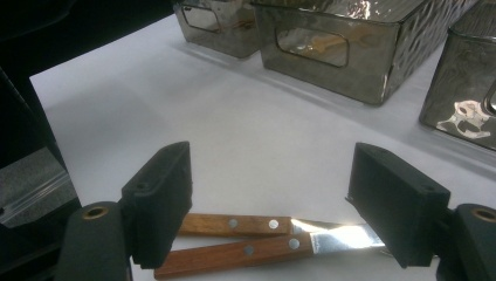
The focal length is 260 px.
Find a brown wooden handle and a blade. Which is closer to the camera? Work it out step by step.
Brown wooden handle: pixel (226, 225), depth ≈ 16.5 cm
Blade: pixel (350, 237), depth ≈ 14.3 cm
Comparison: 14.3 < 16.5
Answer: blade
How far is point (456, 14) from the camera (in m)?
0.27
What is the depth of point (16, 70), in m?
1.02
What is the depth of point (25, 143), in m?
1.22
